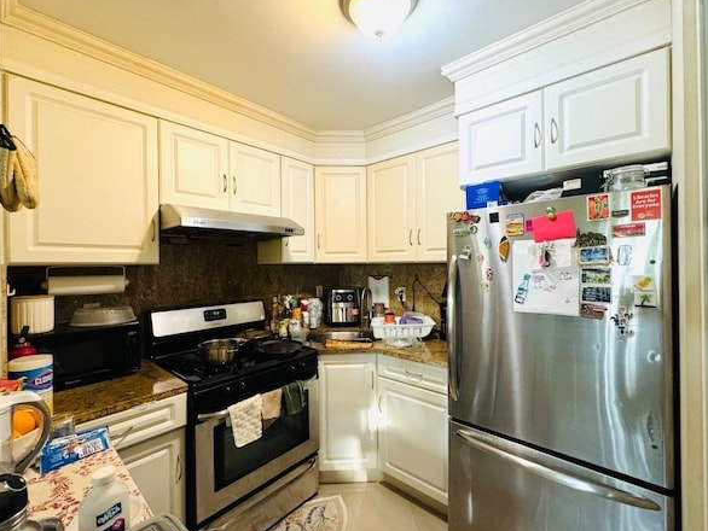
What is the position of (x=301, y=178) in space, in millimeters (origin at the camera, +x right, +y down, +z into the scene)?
(-389, -642, 2401)

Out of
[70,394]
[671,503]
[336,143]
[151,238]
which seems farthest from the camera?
[336,143]

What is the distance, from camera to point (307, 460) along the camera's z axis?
1986mm

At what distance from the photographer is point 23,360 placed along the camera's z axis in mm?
1088

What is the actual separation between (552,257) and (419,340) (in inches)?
43.7

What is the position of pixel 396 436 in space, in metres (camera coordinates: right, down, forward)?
(0.26, 1.04, 2.02)

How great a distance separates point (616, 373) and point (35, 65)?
8.22ft

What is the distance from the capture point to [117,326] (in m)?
1.54

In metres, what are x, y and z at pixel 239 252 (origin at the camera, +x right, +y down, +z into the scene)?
(-0.85, -0.09, 2.41)

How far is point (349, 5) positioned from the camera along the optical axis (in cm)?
123

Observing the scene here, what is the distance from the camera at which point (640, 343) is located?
3.67 feet

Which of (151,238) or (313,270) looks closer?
(151,238)

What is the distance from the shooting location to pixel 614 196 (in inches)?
45.6

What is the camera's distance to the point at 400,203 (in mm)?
2320

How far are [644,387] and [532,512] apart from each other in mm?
663

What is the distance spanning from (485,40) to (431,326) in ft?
5.17

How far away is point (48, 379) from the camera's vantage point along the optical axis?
3.67 feet

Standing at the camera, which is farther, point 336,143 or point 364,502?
point 336,143

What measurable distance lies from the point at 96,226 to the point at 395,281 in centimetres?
196

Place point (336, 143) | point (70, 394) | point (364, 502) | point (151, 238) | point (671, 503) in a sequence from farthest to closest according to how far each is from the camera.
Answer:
point (336, 143)
point (364, 502)
point (151, 238)
point (70, 394)
point (671, 503)

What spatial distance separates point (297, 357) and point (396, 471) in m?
0.94

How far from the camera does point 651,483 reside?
1.11 m
